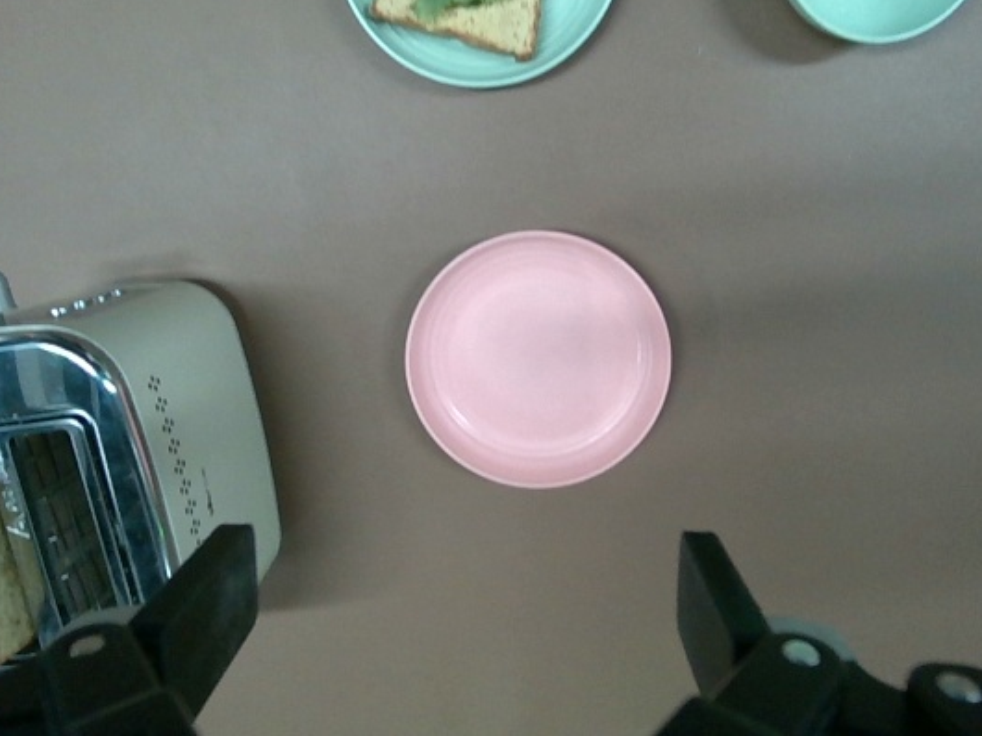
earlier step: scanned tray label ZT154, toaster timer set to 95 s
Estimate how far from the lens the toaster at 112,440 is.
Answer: 15.4 inches
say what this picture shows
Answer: A wrist-camera view of a tabletop with an empty pink plate, a toaster on the left, and part of a teal plate holding bread with something green on it.
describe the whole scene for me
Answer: The view looks down on a plain grey-brown surface with an empty pink plate near the middle and a cream and chrome toaster with bread in it at the left. At the top edge are a teal plate with a slice of bread topped with something green, and part of another teal dish to the right. Two black gripper fingers come in from the bottom corners.
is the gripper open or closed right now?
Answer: The gripper is open.
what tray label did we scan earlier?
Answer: The scanned tray label was ZT154.
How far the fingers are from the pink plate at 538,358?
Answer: 15.4 inches
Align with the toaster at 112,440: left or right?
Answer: left
